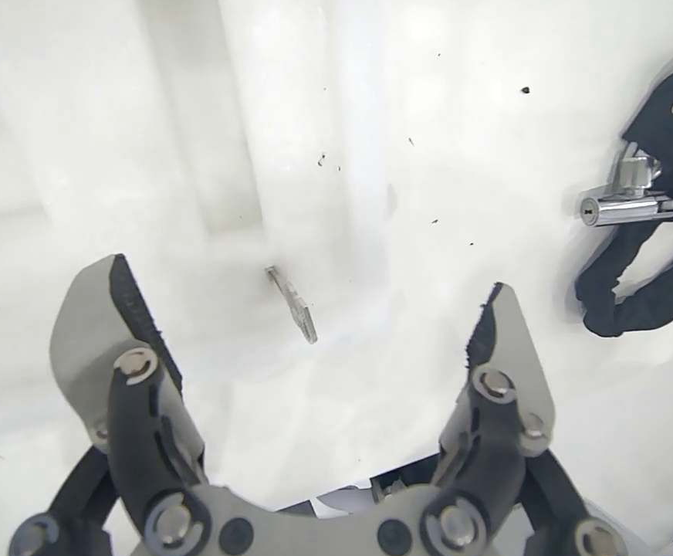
<question>Pixel (0, 488) or pixel (238, 85), which one's closer?</question>
<answer>Pixel (238, 85)</answer>
<question>Which is closer to the camera if you compare pixel (631, 68) and pixel (612, 192)?</question>
<answer>Pixel (631, 68)</answer>
<question>Looking at this photo, what's the depth of pixel (430, 260), in millimeters?</question>
<answer>About 213 mm</answer>
<question>So how far away from us is pixel (218, 63) in this picture, in millimeters?</question>
<answer>About 133 mm</answer>
